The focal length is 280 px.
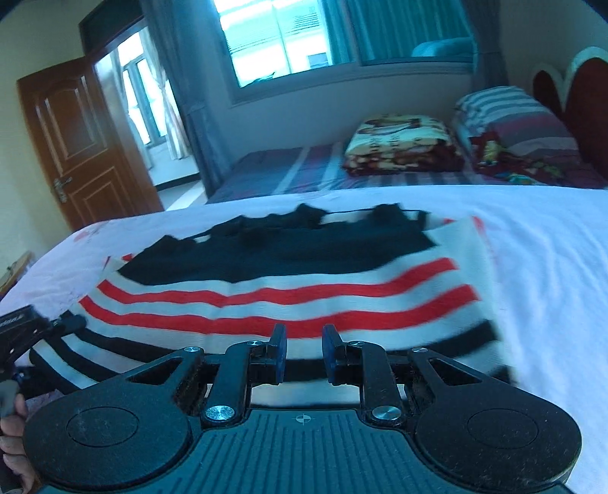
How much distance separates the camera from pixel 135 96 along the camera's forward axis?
2.87 meters

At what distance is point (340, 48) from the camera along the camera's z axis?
1435mm

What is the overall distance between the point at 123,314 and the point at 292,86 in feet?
5.63

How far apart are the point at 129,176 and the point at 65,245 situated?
182.3cm

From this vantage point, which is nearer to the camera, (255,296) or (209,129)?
(255,296)

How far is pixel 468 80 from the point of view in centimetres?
123.2

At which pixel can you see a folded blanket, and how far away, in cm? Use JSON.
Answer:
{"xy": [402, 144], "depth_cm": 101.6}

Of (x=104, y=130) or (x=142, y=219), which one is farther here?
(x=104, y=130)

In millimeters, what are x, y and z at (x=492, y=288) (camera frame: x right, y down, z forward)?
(153, 22, 193)

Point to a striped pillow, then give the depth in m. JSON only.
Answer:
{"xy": [509, 117], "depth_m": 0.839}

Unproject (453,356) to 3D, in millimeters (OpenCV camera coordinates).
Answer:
(97, 62, 159)

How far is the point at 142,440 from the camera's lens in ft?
0.14

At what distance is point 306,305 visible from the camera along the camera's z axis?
0.22 m

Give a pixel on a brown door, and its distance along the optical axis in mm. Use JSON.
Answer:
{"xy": [87, 144], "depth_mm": 1579}

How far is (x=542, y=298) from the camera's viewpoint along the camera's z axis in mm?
183

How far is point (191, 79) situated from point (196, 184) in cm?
193.0

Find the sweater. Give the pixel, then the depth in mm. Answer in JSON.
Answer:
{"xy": [288, 288], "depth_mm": 242}

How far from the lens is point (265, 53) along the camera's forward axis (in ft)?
5.03

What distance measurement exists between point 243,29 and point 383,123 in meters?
1.21

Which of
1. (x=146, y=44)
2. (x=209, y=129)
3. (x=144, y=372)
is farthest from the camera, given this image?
(x=146, y=44)

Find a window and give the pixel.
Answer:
(281, 34)

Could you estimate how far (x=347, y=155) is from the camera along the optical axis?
44.37 inches

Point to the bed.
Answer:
(550,266)
